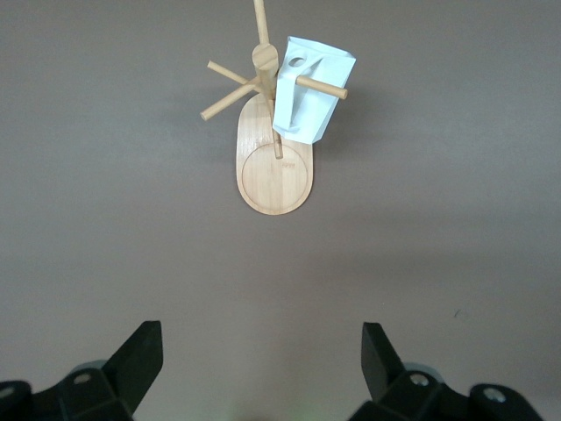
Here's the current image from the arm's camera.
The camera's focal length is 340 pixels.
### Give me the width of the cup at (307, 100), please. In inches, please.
Somewhere near 2.8 in.

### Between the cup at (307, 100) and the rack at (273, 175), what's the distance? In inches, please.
I'd say 9.7 in.

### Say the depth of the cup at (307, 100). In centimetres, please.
Its depth is about 37.3 cm.

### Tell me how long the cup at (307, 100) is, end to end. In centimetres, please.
10.9 cm or so.

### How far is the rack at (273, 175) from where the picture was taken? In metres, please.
0.610 m from the camera.

